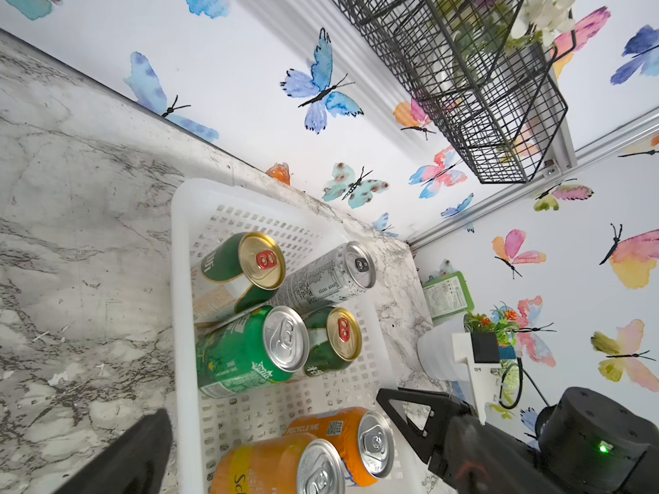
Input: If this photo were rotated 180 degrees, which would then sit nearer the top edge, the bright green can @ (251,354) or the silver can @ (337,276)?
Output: The bright green can.
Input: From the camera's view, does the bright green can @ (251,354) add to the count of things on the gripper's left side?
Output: Yes.
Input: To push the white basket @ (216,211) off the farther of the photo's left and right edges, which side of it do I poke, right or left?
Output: Left.
